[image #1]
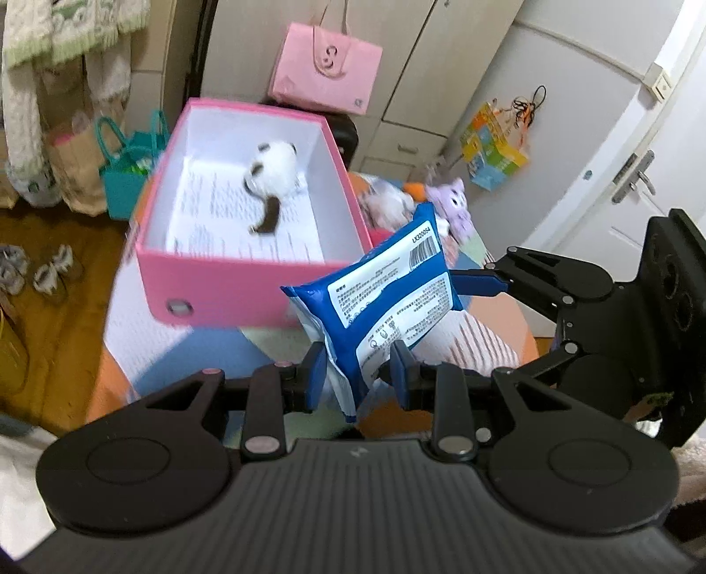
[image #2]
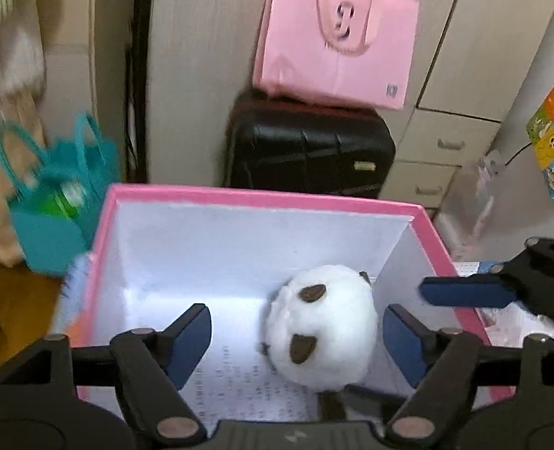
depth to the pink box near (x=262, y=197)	9.6 inches.
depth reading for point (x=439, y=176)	48.7 inches.
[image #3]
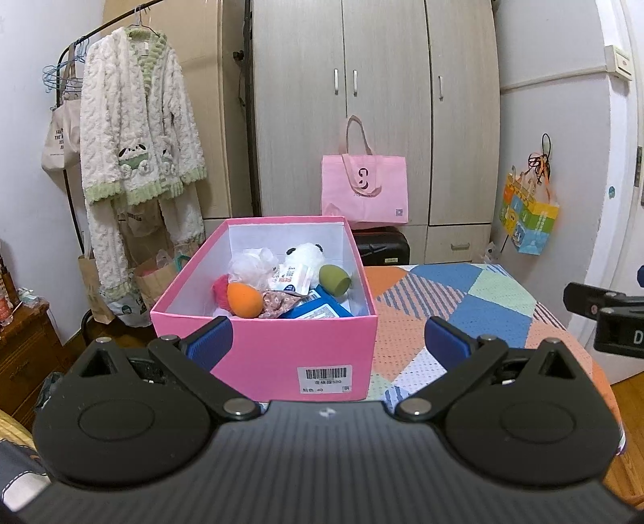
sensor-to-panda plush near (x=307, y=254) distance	17.9 inches.
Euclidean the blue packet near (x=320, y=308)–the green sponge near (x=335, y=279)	1.9 inches.
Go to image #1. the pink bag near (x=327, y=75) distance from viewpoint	35.4 inches.
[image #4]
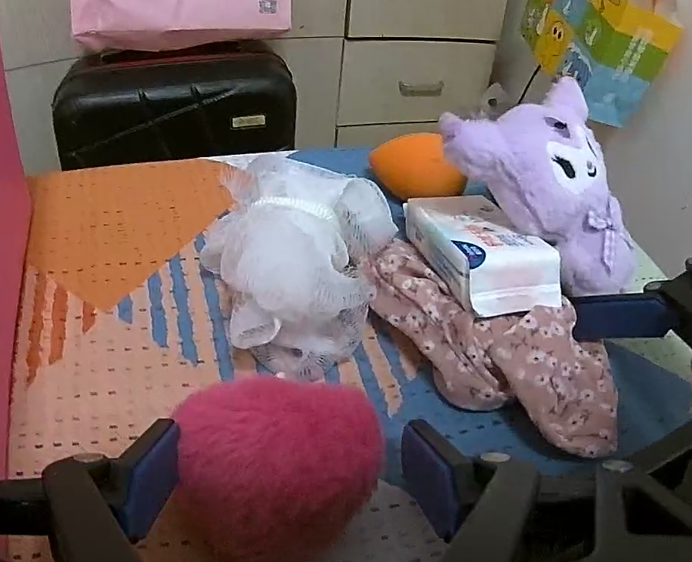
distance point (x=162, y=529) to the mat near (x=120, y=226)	6.2 inches.
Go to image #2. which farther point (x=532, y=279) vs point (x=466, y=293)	Point (x=466, y=293).
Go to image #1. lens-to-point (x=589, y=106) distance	27.5 inches.
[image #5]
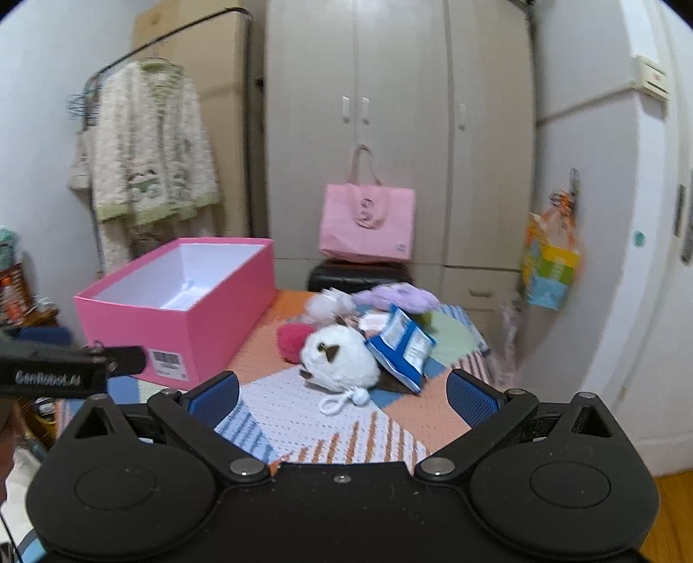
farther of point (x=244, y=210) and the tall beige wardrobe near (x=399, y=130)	Point (x=244, y=210).
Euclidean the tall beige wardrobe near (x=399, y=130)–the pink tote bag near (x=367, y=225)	15.1 inches.
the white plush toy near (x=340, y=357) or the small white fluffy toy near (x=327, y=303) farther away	The small white fluffy toy.
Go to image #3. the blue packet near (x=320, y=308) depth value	15.4 inches.
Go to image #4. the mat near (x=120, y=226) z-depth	10.1 inches.
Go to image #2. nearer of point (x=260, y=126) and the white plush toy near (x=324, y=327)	The white plush toy near (x=324, y=327).
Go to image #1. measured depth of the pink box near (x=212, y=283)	9.9 inches.
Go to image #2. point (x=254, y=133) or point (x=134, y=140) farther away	Point (x=134, y=140).
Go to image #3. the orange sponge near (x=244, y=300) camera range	13.7 inches.
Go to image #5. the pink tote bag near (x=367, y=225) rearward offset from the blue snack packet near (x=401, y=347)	28.1 inches.
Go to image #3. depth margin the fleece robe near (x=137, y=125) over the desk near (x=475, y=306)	14.3 inches.
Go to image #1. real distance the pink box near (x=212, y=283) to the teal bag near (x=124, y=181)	32.8 inches.
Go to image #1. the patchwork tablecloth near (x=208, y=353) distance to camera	11.4 inches.
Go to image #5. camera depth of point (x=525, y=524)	1.4 inches.
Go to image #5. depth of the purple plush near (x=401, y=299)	17.5 inches.
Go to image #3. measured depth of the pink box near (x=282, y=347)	9.6 inches.
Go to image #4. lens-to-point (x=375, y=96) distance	42.6 inches.
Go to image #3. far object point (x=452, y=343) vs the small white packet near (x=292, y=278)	The small white packet near (x=292, y=278).
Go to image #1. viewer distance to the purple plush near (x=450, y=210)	20.2 inches.
